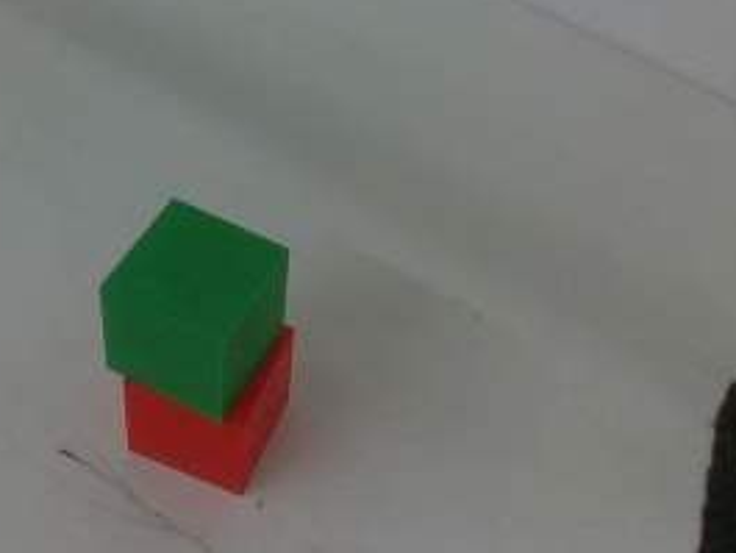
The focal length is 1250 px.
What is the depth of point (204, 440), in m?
0.468
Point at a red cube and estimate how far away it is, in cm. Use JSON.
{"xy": [201, 446], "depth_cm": 47.1}
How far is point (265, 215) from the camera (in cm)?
58.8
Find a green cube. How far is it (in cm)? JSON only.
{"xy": [195, 284], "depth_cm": 42.6}
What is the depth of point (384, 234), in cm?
58.3
